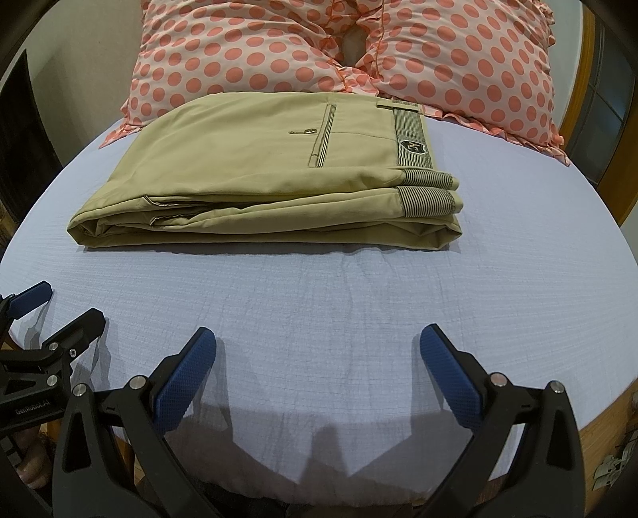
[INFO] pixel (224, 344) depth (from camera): 11 cm
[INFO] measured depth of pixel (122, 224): 14 cm
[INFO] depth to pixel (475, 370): 7 cm
